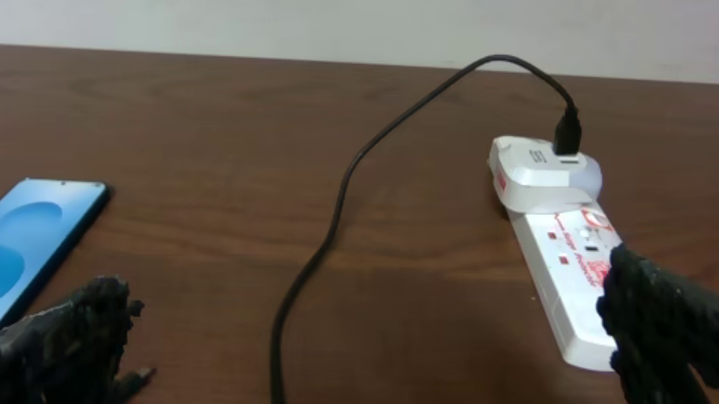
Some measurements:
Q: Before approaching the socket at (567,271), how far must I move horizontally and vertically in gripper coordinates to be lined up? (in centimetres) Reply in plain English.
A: The in-plane displacement from the gripper axis to the socket at (567,271) amounts to 13.1 centimetres right and 12.2 centimetres down.
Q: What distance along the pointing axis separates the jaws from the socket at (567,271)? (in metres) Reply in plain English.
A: The remaining forward travel before the fingers are even with the socket at (567,271) is 0.157 metres.
